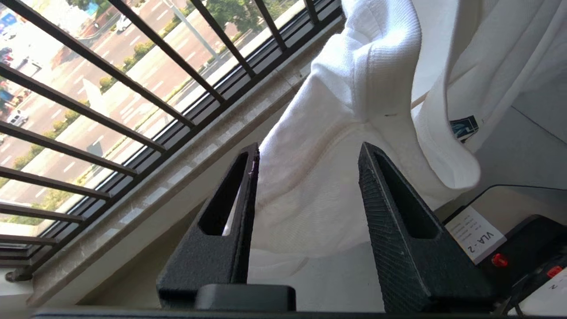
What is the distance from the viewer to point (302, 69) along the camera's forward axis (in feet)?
2.709

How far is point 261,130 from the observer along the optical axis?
89.2cm

